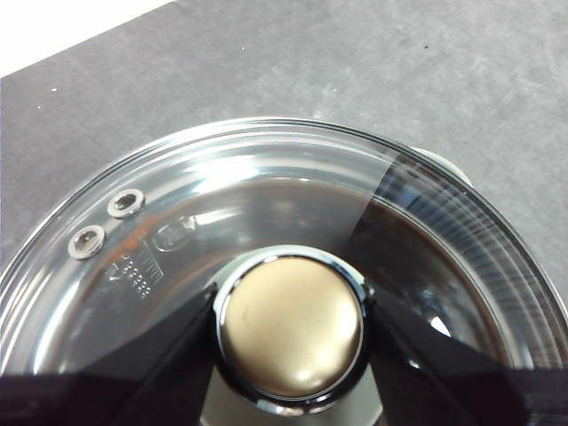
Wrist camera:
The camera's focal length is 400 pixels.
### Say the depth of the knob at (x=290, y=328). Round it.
Roughly 0.10 metres.

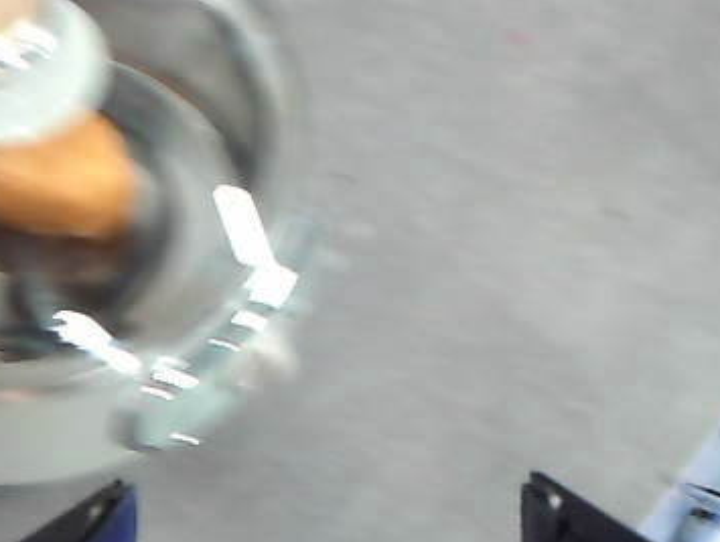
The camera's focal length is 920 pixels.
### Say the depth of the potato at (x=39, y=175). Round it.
Roughly 0.38 metres.

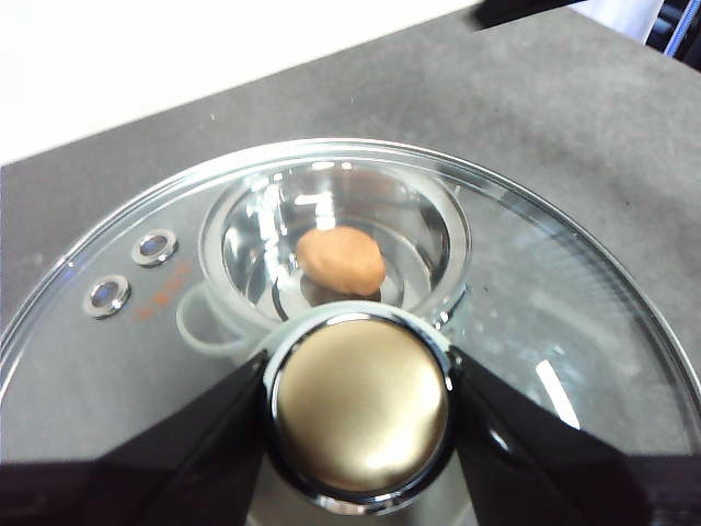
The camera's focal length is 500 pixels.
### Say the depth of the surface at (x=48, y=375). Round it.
Roughly 0.49 metres.

